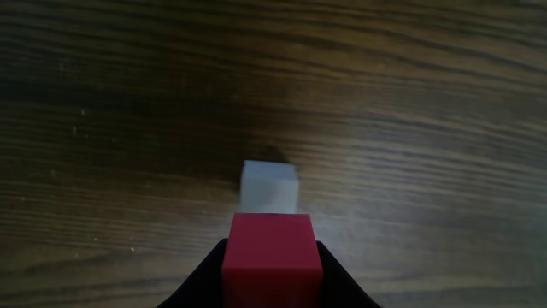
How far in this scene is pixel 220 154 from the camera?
0.147 m

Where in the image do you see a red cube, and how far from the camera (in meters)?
(272,251), 0.074 meters

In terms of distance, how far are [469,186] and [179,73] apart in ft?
0.555

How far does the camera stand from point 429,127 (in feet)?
0.480

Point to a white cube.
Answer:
(269, 186)

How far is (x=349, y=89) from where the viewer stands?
0.462ft

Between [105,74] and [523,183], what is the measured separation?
0.763ft

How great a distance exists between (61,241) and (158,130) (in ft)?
0.290

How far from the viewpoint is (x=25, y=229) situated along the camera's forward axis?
155mm

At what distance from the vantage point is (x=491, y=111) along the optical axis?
5.71 inches

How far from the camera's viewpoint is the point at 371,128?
0.479 ft

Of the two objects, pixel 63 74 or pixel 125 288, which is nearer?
pixel 63 74

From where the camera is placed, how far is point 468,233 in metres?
0.162

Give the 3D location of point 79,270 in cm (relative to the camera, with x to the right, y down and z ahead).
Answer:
(-11.1, 6.8, 16.1)

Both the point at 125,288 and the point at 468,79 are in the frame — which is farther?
the point at 125,288

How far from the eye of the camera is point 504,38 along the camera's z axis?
0.448 feet

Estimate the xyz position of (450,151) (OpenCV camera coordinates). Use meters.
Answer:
(0.100, -0.002, 0.150)

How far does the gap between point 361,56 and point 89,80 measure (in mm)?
136
